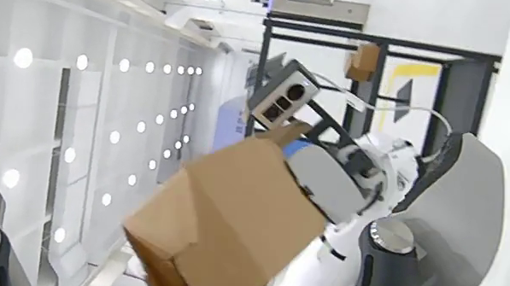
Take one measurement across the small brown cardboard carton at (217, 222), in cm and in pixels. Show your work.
Real span: about 8.8 cm
Edges: (176, 174), (268, 282)
Apparent span = sqrt((268 - 176)^2 + (282 - 174)^2) = 142 px
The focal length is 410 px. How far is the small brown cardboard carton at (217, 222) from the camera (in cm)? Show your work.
Depth = focal length * real span / apparent span = 410 * 8.8 / 142 = 25.4 cm
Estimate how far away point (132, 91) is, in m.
6.527
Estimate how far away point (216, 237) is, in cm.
25.6
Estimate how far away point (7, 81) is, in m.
4.356
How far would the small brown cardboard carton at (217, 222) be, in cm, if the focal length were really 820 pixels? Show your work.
Depth = focal length * real span / apparent span = 820 * 8.8 / 142 = 50.8 cm
